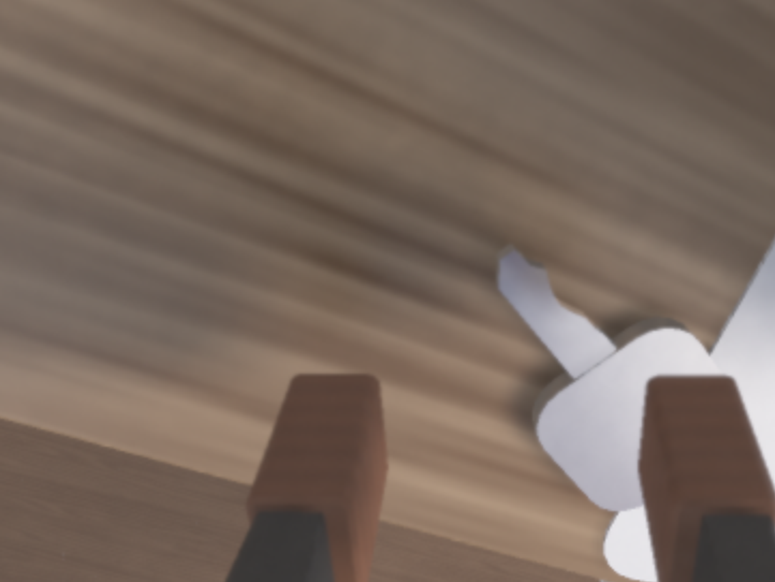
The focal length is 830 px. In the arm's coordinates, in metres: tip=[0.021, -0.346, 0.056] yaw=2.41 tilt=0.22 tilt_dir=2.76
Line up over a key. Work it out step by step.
Key: pixel (595, 383)
Going straight down, the gripper lands at: (480, 328)
Error right in the image ≈ 0.014 m
Error up in the image ≈ -0.009 m
Image right, in the arm's axes = (cos(yaw), sin(yaw)) = (cos(2.41), sin(2.41)) = (-0.744, 0.668)
Image up, in the arm's axes = (-sin(yaw), cos(yaw)) = (-0.668, -0.744)
Move = error right × image right + error up × image up = 0.014 × (-0.744, 0.668) + (-0.009) × (-0.668, -0.744) = (-0.004, 0.016) m
New position = tip + move = (0.021, -0.346) + (-0.004, 0.016) = (0.017, -0.330) m
Distance to move = √((-0.004)² + 0.016²) = 0.016 m
Already lined up (within 0.02 m)? 0.016 < 0.02, so yes
